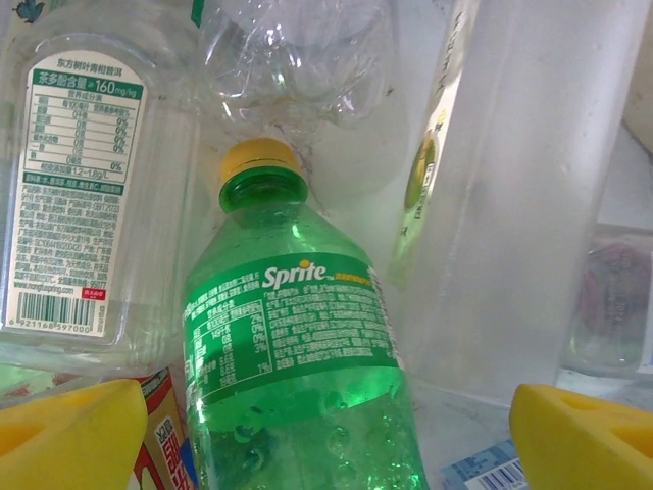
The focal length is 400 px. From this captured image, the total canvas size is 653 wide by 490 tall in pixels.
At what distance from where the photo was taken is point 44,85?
0.106 m

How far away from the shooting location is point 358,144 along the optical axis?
17.3 centimetres

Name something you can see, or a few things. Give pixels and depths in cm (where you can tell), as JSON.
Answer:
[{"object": "clear bottle", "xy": [71, 174]}, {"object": "green Sprite bottle", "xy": [296, 347], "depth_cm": 8.8}]

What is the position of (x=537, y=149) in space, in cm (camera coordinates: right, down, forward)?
(6.8, -3.2, 12.9)

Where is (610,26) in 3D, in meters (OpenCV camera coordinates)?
(0.091, -0.071, 0.127)

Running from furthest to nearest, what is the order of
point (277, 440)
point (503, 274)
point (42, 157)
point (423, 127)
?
point (423, 127), point (503, 274), point (42, 157), point (277, 440)

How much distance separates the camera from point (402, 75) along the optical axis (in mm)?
174

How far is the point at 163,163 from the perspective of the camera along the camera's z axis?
4.56 inches

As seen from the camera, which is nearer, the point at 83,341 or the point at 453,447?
the point at 83,341

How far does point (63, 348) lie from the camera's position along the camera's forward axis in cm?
11.1

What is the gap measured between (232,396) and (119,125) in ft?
0.254

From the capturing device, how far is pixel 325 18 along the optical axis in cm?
15.4

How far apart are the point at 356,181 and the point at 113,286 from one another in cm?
10.3

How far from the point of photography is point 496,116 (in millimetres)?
131

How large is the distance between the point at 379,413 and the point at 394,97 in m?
0.134

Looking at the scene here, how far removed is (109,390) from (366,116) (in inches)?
5.49

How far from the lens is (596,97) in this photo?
124 millimetres

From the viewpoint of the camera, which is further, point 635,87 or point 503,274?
point 635,87
